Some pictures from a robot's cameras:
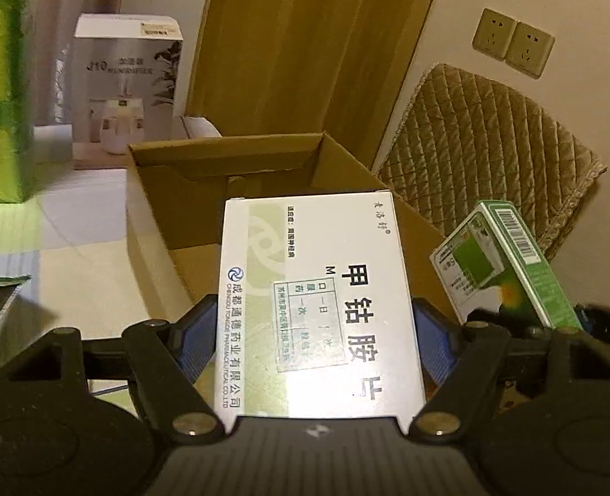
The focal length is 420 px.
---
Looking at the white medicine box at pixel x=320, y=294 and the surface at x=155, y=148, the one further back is the surface at x=155, y=148.
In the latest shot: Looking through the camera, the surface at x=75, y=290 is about 0.348 meters away.
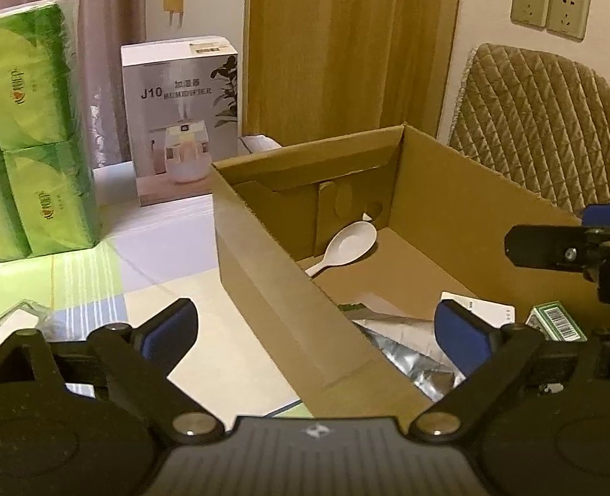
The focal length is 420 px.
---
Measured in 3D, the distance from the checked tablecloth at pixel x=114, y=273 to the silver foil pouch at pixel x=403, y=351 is 0.295 meters.
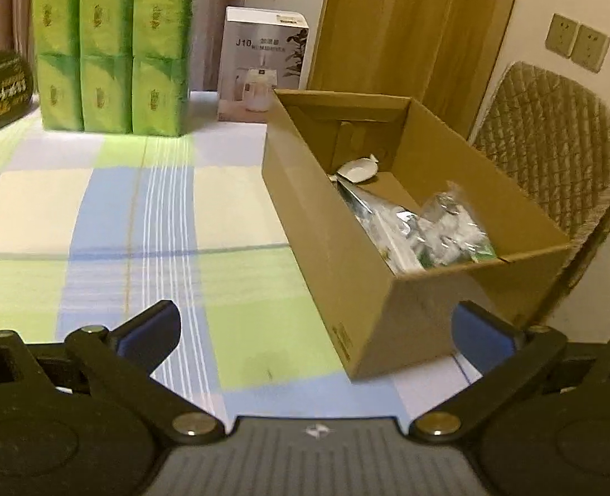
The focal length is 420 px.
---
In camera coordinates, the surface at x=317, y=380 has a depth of 0.345 meters.
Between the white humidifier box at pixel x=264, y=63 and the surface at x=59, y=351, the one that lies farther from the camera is the white humidifier box at pixel x=264, y=63.
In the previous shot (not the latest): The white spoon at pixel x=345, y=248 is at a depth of 0.426 meters.
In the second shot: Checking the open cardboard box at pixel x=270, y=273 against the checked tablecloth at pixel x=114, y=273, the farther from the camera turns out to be the checked tablecloth.
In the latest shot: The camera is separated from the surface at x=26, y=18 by 1.085 meters.
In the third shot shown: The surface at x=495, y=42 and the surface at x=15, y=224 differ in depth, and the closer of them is the surface at x=15, y=224.
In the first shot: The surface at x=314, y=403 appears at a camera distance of 0.125 meters.
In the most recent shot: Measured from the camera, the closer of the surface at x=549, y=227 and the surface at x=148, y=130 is the surface at x=549, y=227.
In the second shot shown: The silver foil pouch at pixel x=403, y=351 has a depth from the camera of 0.247 meters.
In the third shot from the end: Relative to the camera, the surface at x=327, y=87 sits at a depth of 0.789 meters.
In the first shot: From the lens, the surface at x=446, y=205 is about 0.784 meters away.
